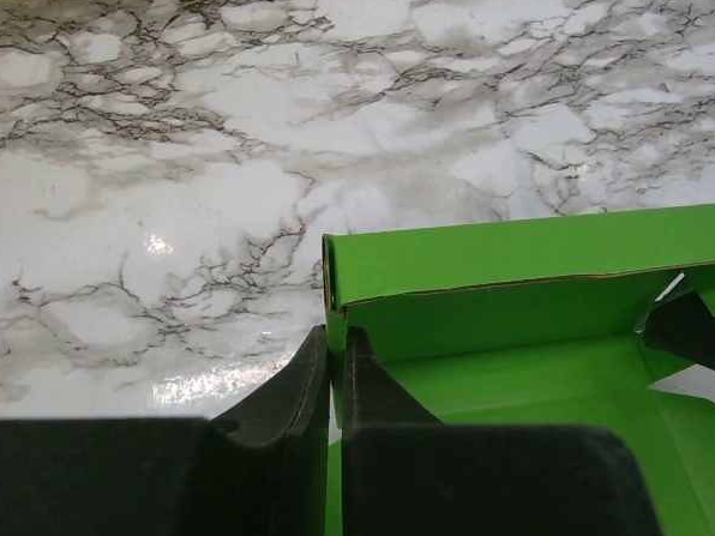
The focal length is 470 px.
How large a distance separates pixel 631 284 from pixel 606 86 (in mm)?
170

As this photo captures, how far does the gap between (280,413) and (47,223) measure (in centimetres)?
22.6

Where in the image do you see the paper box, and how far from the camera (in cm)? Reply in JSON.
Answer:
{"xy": [514, 299], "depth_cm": 14.9}

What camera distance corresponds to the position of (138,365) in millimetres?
221

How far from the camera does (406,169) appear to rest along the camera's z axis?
0.830ft

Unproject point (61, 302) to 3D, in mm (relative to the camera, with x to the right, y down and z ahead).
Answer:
(-146, 17, 231)

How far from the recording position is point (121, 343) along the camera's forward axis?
0.737ft

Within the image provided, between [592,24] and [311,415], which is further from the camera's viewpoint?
[592,24]

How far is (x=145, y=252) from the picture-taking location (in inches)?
9.41

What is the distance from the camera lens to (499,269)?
0.11 metres

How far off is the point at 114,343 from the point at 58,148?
0.386 feet

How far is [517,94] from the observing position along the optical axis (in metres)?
0.27

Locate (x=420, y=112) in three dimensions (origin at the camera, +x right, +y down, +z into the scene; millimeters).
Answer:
(35, -87, 264)

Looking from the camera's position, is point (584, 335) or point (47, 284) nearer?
point (584, 335)

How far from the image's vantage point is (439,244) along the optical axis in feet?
0.37

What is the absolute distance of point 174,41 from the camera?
0.28 meters

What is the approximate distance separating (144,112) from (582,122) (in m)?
0.24

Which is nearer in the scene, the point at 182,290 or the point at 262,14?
the point at 182,290
